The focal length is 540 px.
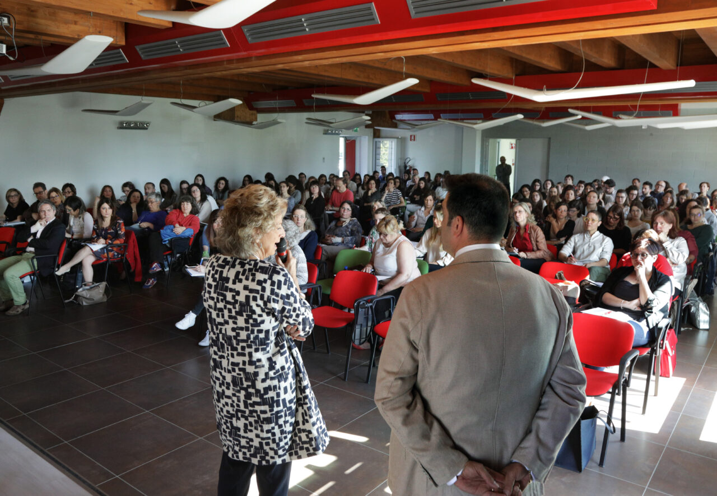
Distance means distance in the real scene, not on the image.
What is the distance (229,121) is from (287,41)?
7605 mm

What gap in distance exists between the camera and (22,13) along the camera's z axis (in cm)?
490

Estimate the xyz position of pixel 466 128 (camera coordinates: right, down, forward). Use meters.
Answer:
(3.70, -4.10, 18.62)

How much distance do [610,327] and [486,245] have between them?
2.34 m

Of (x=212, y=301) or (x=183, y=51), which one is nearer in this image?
(x=212, y=301)

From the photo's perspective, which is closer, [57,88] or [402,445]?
[402,445]

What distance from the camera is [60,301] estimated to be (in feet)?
21.8

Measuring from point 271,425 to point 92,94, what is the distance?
11295 millimetres

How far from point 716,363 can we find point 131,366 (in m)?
5.06

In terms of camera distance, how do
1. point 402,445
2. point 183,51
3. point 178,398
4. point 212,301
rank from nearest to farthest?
point 402,445
point 212,301
point 178,398
point 183,51

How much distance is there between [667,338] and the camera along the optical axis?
4266 mm

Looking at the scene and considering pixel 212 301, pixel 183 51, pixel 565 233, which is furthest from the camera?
pixel 565 233

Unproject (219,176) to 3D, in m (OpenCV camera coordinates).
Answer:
(-3.58, -1.84, 13.95)

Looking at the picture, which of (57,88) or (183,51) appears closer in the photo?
(183,51)

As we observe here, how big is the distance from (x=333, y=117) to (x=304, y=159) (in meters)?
1.85

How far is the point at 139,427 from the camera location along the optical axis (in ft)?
11.8

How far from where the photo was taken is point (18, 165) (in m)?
10.4

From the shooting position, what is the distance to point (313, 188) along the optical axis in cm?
1009

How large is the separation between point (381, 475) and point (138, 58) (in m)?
5.05

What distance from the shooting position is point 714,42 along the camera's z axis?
204 inches

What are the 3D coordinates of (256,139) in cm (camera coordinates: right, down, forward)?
(-276, -294, 1473)

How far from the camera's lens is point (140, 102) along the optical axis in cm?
941

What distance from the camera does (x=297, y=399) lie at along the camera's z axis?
7.20 ft
